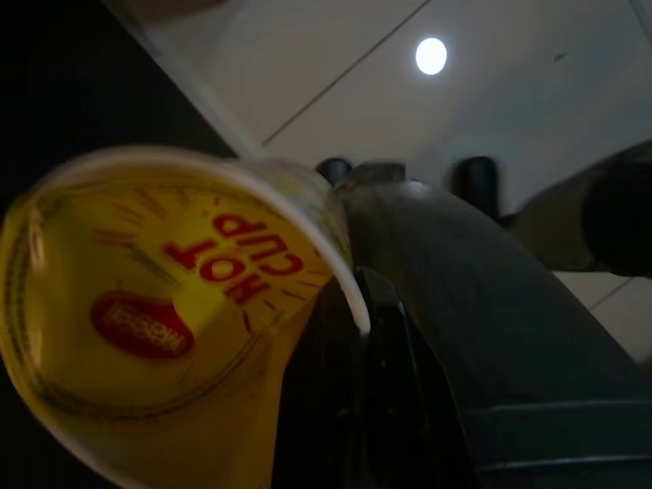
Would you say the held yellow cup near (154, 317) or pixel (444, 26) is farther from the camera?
pixel (444, 26)
